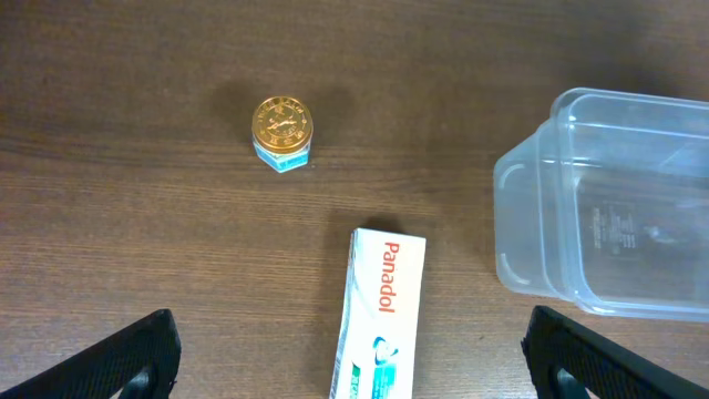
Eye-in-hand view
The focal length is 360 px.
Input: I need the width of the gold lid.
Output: 0.039 m
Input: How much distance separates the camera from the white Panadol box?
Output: 0.238 m
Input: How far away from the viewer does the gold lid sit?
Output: 0.238 m
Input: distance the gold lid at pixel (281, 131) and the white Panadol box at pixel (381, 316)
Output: 0.139 m
